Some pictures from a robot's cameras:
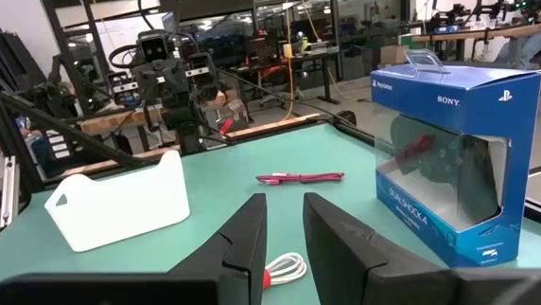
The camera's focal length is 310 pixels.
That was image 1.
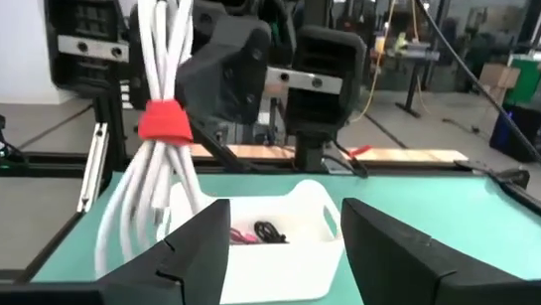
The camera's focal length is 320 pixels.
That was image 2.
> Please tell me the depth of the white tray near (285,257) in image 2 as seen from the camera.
310 mm
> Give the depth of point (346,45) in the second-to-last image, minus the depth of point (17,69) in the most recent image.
1537 mm
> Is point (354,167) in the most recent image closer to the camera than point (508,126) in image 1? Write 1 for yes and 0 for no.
0
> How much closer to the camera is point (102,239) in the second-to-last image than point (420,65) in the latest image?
3684 mm
